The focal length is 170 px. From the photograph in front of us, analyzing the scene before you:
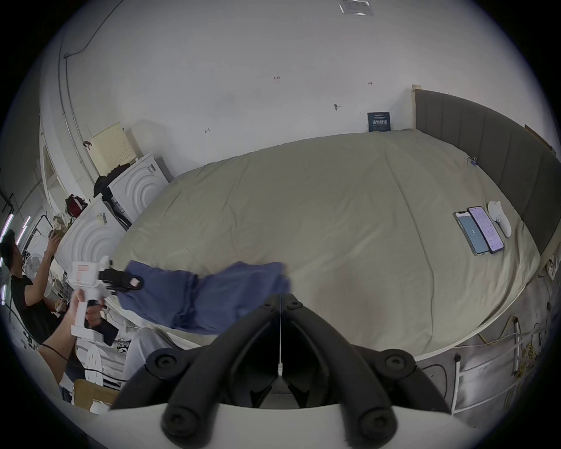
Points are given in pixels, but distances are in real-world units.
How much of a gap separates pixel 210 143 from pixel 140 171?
2.173 ft

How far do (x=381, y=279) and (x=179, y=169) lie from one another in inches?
69.08

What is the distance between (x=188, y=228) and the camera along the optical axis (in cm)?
56.7

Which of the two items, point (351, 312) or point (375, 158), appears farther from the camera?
point (375, 158)

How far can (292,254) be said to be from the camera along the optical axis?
1.207 ft

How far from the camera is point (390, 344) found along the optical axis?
7.12 inches

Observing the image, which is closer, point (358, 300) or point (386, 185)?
point (358, 300)

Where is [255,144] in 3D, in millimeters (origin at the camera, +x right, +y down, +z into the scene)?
(-195, -612, 1165)

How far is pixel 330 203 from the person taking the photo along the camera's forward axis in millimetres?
456

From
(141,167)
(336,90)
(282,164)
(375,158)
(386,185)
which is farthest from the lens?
(141,167)

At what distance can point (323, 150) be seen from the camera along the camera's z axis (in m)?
0.75

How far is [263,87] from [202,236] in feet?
3.38

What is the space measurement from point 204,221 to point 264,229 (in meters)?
0.27

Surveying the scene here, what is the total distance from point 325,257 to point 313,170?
399 millimetres

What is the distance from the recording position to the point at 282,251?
383 mm

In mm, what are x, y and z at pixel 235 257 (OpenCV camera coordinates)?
(-115, 82, 406)

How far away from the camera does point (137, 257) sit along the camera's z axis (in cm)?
53.6

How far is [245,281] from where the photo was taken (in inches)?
11.96

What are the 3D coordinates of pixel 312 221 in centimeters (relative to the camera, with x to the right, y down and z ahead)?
(8.2, -0.9, 42.5)

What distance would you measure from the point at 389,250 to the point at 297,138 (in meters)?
1.05

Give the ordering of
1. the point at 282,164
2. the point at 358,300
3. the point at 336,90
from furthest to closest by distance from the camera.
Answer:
the point at 336,90
the point at 282,164
the point at 358,300

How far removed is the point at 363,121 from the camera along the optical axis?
3.046 feet

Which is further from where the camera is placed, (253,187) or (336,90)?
(336,90)
